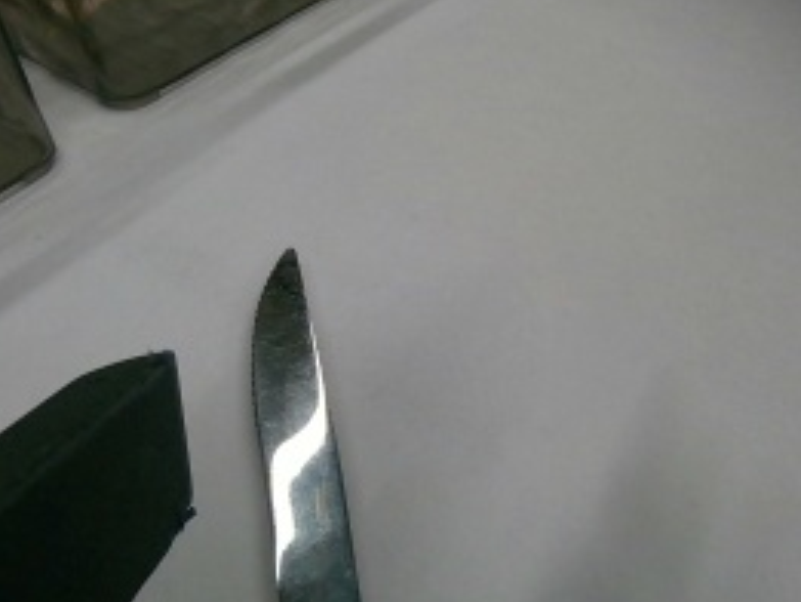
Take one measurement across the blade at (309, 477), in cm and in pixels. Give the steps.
Real size ≈ 1.4 cm
Edge pixels: (269, 483), (339, 473)
Size in pixels = √((339 - 269)² + (483 - 473)²) = 71 px
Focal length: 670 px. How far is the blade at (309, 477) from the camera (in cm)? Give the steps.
Distance from the camera = focal length · real size / size in pixels = 670 · 1.4 / 71 = 13.2 cm
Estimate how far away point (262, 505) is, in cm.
13.1
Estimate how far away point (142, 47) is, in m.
0.194
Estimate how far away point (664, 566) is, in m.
0.132
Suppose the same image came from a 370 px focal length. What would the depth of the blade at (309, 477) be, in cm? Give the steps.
Distance from the camera = focal length · real size / size in pixels = 370 · 1.4 / 71 = 7.3 cm
